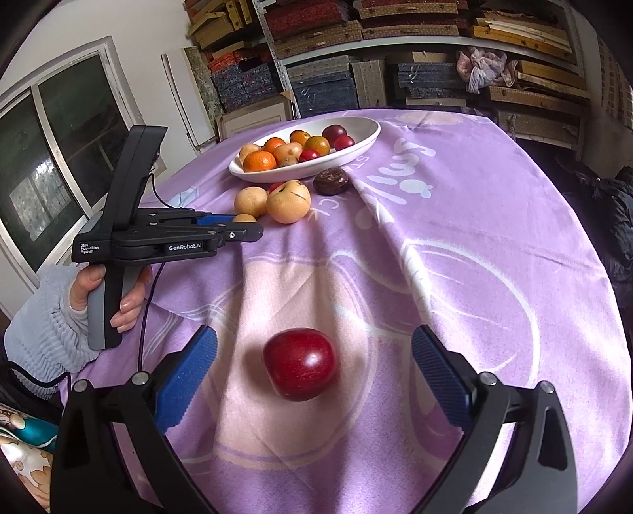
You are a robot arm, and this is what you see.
ok so pixel (316, 407) and pixel (266, 54), which one is further away from the camera in this shot Answer: pixel (266, 54)
distance from pixel (347, 423) to pixel (304, 338)? Give it in centimeters. Round it. Answer: roughly 5 centimetres
How far is the dark red plum at (300, 364) to pixel (178, 149)? Give it in centimeters. Round it. Answer: roughly 177 centimetres
Which is the closer of the two, the dark red plum at (300, 364) or pixel (178, 149)? Answer: the dark red plum at (300, 364)
Estimate the camera's range to pixel (347, 423). Give it in centimeters. Round it. Answer: roughly 11 centimetres
